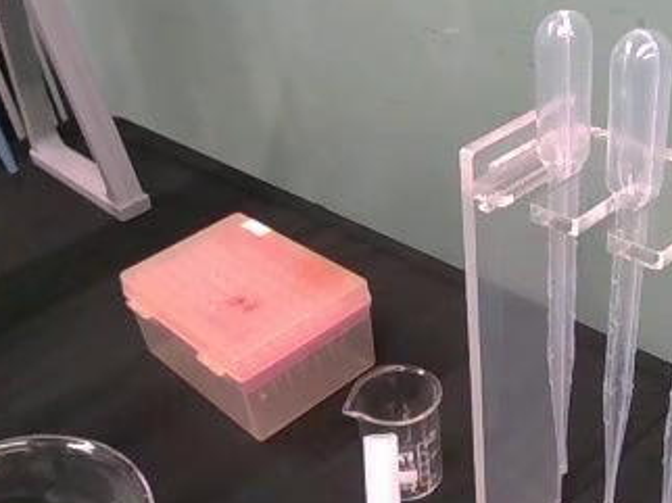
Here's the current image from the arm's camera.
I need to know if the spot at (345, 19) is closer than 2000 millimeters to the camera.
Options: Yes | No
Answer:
Yes
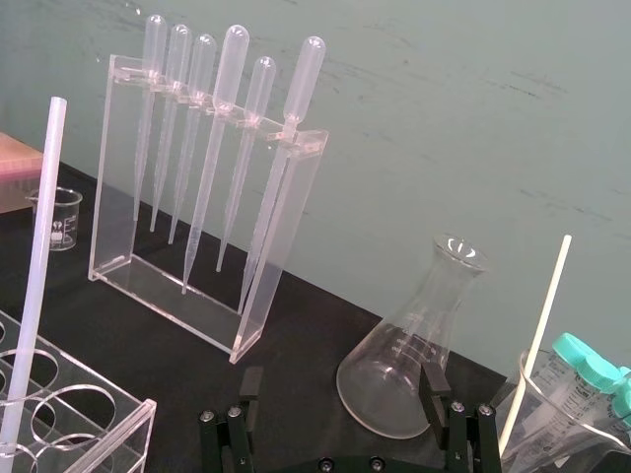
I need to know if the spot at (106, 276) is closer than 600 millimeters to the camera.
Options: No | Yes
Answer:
Yes
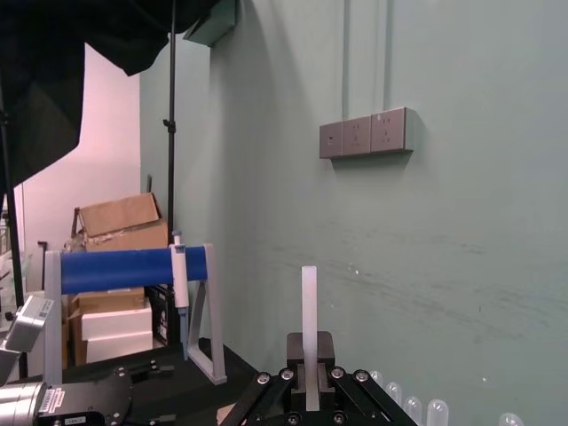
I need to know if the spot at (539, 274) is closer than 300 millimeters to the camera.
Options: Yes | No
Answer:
No
